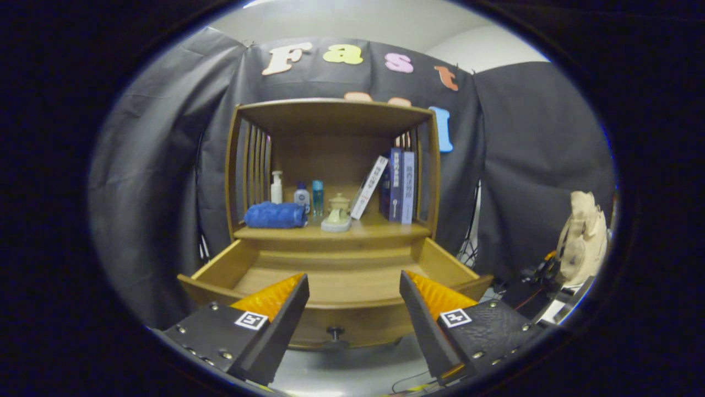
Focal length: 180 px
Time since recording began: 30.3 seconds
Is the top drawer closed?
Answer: No, it's open
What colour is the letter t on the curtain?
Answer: Reddish orange
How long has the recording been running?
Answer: The recording has been running for 30.3 seconds.
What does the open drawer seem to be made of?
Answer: Wood
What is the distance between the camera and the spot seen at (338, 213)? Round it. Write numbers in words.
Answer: Forty-eight centimetres.
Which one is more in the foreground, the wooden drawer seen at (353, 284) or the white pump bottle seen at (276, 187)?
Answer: The wooden drawer.
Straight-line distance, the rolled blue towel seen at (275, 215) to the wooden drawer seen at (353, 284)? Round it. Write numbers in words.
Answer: Twenty-nine centimetres.
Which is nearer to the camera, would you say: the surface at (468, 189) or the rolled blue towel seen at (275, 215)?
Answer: The rolled blue towel seen at (275, 215).
